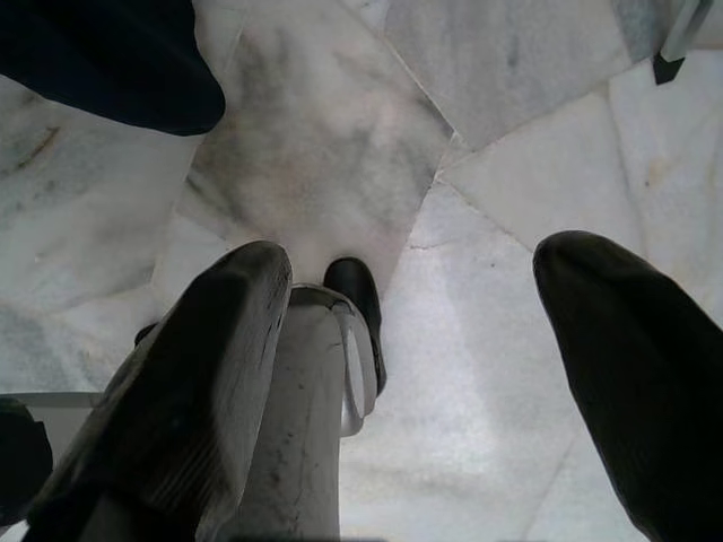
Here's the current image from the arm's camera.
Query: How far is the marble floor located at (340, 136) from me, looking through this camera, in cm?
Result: 59.9 cm
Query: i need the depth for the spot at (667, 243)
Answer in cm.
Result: 60.7 cm
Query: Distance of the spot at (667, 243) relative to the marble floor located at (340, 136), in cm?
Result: 45.2 cm
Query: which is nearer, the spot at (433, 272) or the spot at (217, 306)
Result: The spot at (217, 306)
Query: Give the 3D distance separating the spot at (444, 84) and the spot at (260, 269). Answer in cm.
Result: 57.2 cm
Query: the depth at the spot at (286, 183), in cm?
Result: 60.7 cm
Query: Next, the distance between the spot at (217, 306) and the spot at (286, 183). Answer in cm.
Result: 55.8 cm
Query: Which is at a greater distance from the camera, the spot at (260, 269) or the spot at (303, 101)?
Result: The spot at (303, 101)
